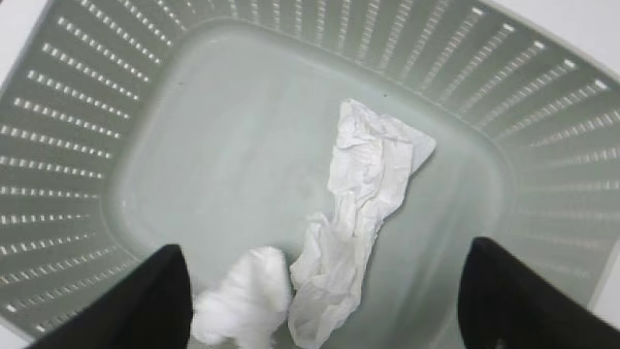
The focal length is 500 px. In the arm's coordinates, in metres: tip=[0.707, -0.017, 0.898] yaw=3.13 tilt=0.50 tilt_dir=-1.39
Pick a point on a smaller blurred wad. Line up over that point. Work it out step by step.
Smaller blurred wad: at (242, 300)
Going straight down, the gripper lands at: (347, 248)
Error right in the image ≈ -0.046 m
Error up in the image ≈ -0.023 m
Image right, in the arm's axes = (cos(yaw), sin(yaw)) = (cos(3.13), sin(3.13)) = (-1.000, 0.012)
Image up, in the arm's axes = (-sin(yaw), cos(yaw)) = (-0.012, -1.000)
Move = error right * image right + error up * image up = -0.046 * (-1.000, 0.012) + (-0.023) * (-0.012, -1.000) = (0.046, 0.022) m
Target = tip + move = (0.707, -0.017) + (0.046, 0.022) = (0.753, 0.005) m
Distance to move = sqrt(0.046^2 + 0.022^2) = 0.051 m
Already lined up (within 0.02 m)? 0.051 >= 0.02, so no
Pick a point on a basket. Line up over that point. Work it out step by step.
Basket: at (536, 134)
Going straight down, the gripper lands at: (347, 248)
Error right in the image ≈ 0.080 m
Error up in the image ≈ 0.048 m
Image right, in the arm's axes = (cos(yaw), sin(yaw)) = (cos(3.13), sin(3.13)) = (-1.000, 0.012)
Image up, in the arm's axes = (-sin(yaw), cos(yaw)) = (-0.012, -1.000)
Move = error right * image right + error up * image up = 0.080 * (-1.000, 0.012) + 0.048 * (-0.012, -1.000) = (-0.081, -0.047) m
Target = tip + move = (0.707, -0.017) + (-0.081, -0.047) = (0.626, -0.064) m
Distance to move = sqrt((-0.081)^2 + (-0.047)^2) = 0.094 m
Already lined up (within 0.02 m)? 0.094 >= 0.02, so no
